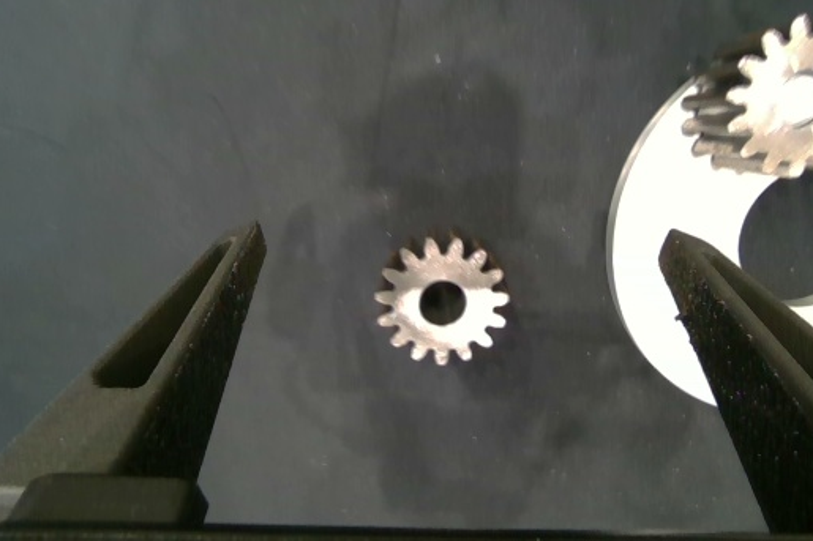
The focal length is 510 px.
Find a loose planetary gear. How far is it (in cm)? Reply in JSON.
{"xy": [444, 302], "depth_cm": 18.2}
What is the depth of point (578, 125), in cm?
17.7
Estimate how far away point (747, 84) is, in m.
0.14
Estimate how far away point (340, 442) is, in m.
0.20
